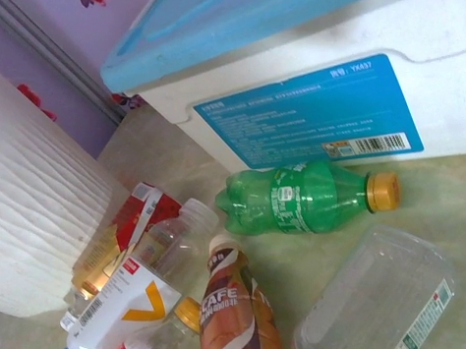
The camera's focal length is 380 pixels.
Prompt: Starting a slow upward pan at the bottom of the picture, which would a viewer see before the other: the coffee bottle at (235, 331) or the green bottle at (290, 199)?
[1] the green bottle [2] the coffee bottle
Response: 2

Prompt: If this photo were flipped upside down, would the coffee bottle at (235, 331) appear above the green bottle at (290, 199)?
[1] yes [2] no
Response: 1

